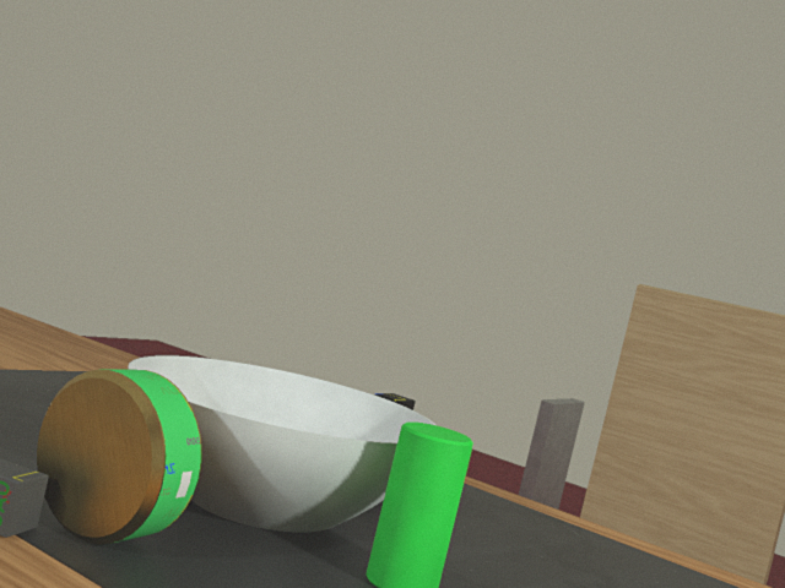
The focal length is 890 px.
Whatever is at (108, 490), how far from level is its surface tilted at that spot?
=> roughly 90 degrees
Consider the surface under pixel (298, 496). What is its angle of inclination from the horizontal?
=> roughly 51 degrees
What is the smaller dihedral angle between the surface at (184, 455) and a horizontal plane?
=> roughly 74 degrees
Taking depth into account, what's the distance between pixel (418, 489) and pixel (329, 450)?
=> roughly 5 cm
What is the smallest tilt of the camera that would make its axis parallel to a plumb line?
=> roughly 88 degrees
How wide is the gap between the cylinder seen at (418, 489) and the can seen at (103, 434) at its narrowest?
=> roughly 10 cm
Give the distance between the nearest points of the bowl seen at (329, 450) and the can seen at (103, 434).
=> roughly 2 cm
